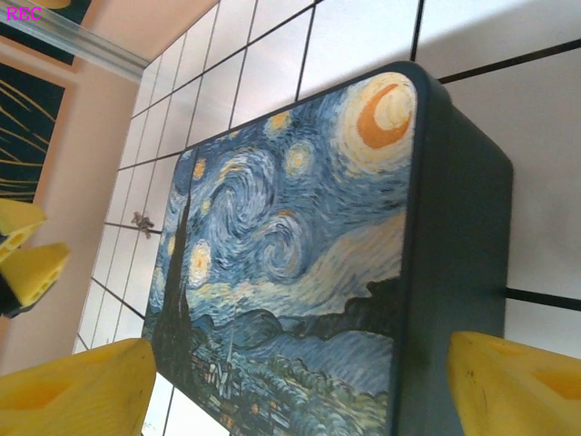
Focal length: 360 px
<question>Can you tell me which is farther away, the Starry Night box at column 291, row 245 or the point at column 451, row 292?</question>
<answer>The Starry Night box at column 291, row 245 is more distant.</answer>
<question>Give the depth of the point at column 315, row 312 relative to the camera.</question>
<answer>Close to 11.1 cm.</answer>
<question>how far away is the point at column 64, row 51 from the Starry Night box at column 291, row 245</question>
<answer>75.9 cm or so.</answer>
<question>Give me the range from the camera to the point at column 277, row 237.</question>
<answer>Depth: 13.3 cm.</answer>
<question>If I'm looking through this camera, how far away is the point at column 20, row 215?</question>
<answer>The point at column 20, row 215 sits about 26.0 cm away.</answer>
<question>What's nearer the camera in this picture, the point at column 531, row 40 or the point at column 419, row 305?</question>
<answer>The closer one is the point at column 419, row 305.</answer>
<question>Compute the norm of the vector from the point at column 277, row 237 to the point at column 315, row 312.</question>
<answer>It's about 3.4 cm.</answer>
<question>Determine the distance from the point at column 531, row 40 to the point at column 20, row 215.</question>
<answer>I get 32.8 cm.</answer>
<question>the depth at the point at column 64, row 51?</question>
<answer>Its depth is about 66.4 cm.</answer>
